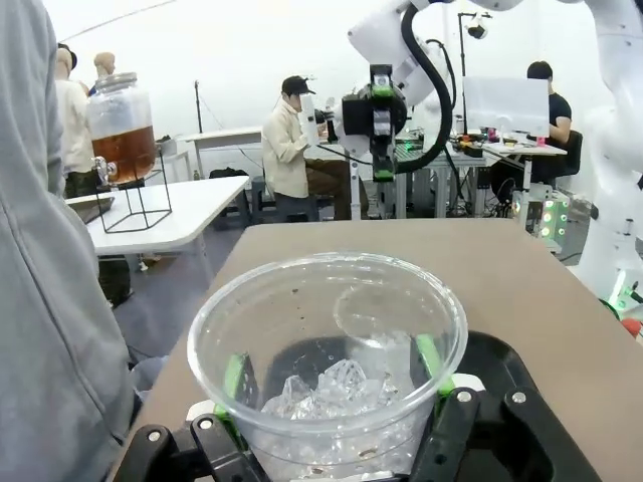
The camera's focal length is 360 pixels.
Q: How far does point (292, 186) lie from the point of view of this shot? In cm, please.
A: I'd estimate 234.2 centimeters.
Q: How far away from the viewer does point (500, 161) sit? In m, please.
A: The camera is 2.538 meters from point (500, 161).
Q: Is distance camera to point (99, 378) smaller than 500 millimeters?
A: yes
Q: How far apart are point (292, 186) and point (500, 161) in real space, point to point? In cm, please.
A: That's roughly 160.6 centimeters.
